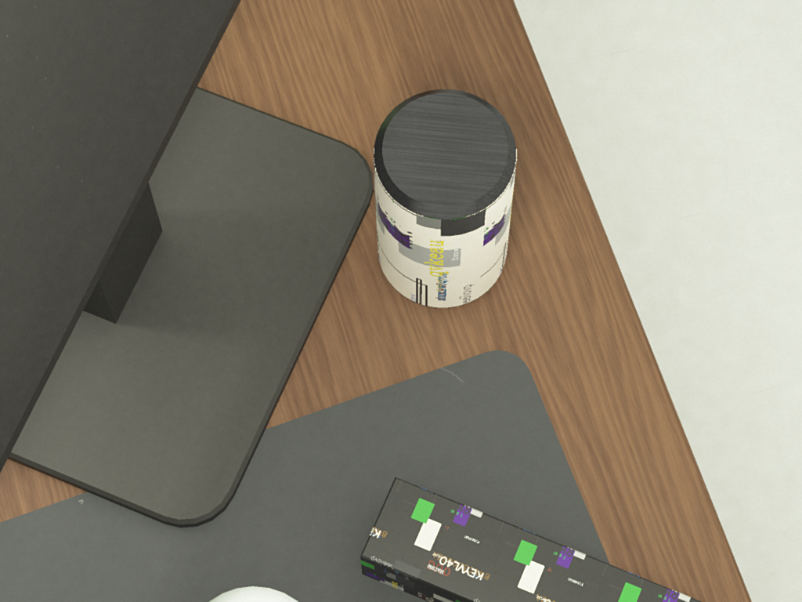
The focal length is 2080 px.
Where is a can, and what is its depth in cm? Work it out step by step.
Position in the image: (443, 197)
Endpoints: (375, 198), (511, 198)
Span in the image = 511 - 375 = 136 px
True span ≈ 6.4 cm
Depth = focal length · true span / span in the image = 2080 · 6.4 / 136 = 97.9 cm
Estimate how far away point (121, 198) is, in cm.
93.8
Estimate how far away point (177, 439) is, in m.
1.021
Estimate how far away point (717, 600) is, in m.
1.002
